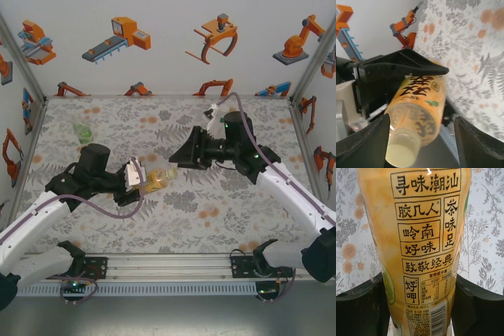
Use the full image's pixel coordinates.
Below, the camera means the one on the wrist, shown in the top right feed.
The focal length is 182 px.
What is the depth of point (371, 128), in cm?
11.0
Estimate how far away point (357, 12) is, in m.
0.646
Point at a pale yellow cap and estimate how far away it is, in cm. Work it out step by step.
Pixel: (401, 154)
Opposite edges: (399, 167), (407, 128)
Span in the image = √((407 − 399)² + (167 − 128)²) = 40 px
Actual span ≈ 3.5 cm
Distance from the camera = focal length × actual span / span in the image = 182 × 3.5 / 40 = 15.9 cm
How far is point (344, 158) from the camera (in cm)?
6.5
